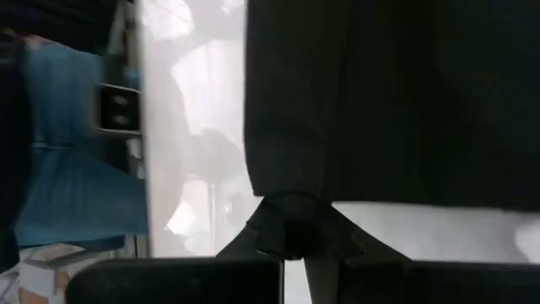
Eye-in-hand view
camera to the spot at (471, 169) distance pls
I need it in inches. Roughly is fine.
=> 5 inches.
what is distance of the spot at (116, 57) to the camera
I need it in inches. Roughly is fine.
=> 10 inches.
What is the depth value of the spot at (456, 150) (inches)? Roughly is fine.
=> 5 inches.
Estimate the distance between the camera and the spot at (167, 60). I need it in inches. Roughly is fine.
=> 10 inches.
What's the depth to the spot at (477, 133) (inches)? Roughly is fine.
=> 5 inches.
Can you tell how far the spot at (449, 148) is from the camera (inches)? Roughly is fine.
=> 5 inches.
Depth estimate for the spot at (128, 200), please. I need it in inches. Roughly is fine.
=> 34 inches.
